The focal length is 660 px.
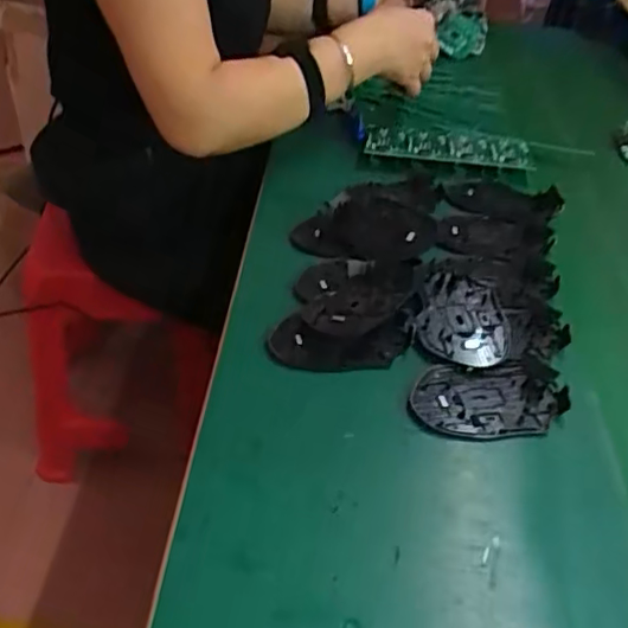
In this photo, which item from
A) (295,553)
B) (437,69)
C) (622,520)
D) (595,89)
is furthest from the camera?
(595,89)

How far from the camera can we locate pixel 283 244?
0.666 m

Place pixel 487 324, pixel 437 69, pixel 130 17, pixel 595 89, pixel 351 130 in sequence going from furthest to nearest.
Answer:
pixel 595 89 > pixel 437 69 > pixel 351 130 > pixel 130 17 > pixel 487 324

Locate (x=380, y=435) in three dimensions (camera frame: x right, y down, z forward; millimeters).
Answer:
(48, 90, 482)

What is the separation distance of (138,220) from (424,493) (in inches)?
24.92

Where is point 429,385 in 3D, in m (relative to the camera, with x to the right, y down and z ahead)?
(0.088, 0.056, 0.514)

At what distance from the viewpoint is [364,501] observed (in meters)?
0.435

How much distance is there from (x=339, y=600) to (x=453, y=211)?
456 millimetres

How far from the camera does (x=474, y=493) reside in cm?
44.5

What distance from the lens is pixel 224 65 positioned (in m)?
0.699

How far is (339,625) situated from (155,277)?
2.304 ft

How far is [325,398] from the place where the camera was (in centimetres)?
50.8

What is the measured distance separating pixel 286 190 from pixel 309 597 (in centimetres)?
44.9

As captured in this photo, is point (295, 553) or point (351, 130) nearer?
point (295, 553)

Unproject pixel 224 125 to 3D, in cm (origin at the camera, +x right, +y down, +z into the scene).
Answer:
(-10.0, -20.6, 74.6)

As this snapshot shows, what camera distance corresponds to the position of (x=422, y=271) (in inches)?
23.78

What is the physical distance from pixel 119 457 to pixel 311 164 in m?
0.951

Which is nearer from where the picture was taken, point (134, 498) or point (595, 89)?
point (595, 89)

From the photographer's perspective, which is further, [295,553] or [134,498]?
[134,498]

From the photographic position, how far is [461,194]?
73.8 centimetres

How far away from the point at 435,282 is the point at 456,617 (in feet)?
0.982

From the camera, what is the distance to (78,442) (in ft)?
3.972

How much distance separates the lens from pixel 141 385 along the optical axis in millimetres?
1380
